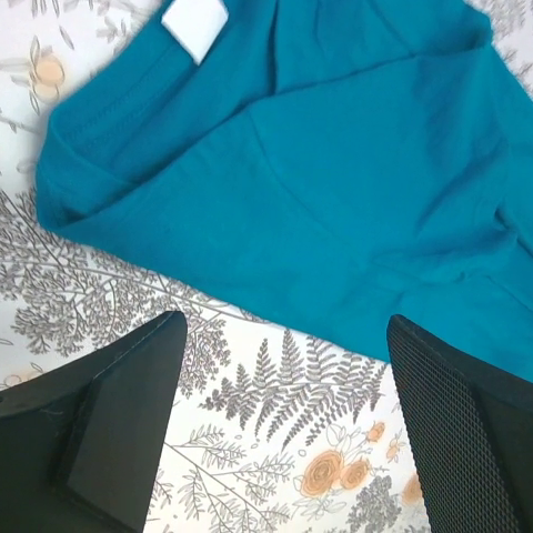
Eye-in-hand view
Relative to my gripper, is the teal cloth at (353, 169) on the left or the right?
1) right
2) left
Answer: 1
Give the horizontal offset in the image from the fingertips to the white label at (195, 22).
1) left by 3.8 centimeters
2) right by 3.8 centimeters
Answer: 1
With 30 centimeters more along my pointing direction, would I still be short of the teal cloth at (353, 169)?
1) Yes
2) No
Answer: 2
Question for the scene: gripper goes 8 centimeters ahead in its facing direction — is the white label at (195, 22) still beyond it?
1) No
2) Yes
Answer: 2
